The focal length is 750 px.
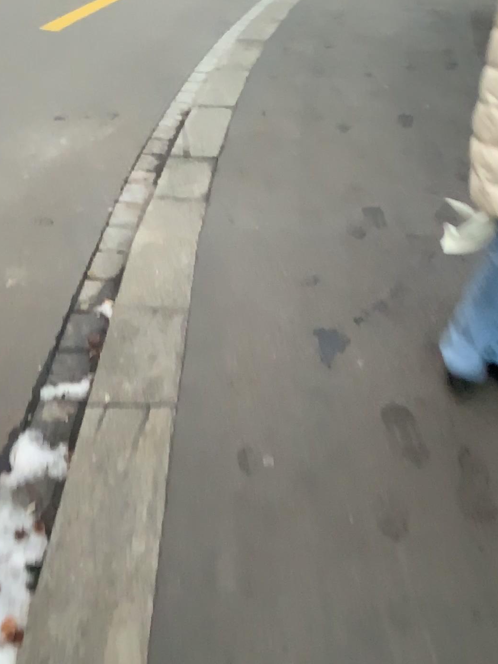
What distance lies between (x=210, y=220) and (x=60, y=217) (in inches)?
25.5

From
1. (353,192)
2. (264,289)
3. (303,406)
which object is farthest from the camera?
(353,192)

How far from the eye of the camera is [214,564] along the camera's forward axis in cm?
160

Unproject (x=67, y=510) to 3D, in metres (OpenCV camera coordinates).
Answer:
(-0.42, 0.41, 1.76)

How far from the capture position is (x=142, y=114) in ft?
14.1

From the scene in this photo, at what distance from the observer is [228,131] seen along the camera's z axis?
4040 millimetres

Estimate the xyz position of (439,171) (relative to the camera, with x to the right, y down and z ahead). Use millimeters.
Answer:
(911, -769, 3575)

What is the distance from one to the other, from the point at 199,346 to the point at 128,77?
315 centimetres

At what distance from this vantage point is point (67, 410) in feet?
7.06

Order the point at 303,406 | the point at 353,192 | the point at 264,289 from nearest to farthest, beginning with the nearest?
the point at 303,406 < the point at 264,289 < the point at 353,192

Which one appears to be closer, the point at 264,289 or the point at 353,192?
the point at 264,289

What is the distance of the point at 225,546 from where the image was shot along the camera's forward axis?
1641mm

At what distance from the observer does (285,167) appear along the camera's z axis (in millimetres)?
3573

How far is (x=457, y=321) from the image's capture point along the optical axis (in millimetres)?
2006

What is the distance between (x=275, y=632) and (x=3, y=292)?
64.9 inches

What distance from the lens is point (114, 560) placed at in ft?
5.30

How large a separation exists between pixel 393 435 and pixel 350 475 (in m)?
0.19

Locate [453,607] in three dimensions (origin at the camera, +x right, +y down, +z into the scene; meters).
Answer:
(0.41, 0.56, 1.53)

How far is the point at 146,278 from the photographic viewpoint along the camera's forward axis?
2615mm

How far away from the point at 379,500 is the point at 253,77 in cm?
376

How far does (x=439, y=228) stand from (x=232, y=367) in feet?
4.11
